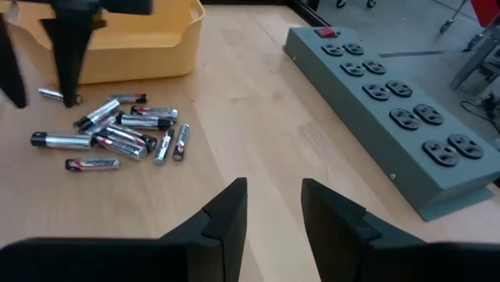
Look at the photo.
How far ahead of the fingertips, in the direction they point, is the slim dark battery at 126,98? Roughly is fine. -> 19 cm.
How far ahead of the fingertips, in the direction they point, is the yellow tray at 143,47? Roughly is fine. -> 21 cm.
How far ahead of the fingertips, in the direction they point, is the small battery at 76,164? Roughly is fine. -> 10 cm.
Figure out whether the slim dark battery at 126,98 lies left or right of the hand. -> Left.
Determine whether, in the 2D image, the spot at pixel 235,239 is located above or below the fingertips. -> Below.
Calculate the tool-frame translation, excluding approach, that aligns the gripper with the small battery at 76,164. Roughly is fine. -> 16 cm left and 4 cm down.
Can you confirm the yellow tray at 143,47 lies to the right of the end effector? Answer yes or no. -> No.
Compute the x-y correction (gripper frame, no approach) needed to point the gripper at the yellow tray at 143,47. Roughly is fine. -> 13 cm left and 6 cm up.
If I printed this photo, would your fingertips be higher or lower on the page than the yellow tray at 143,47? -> Lower.
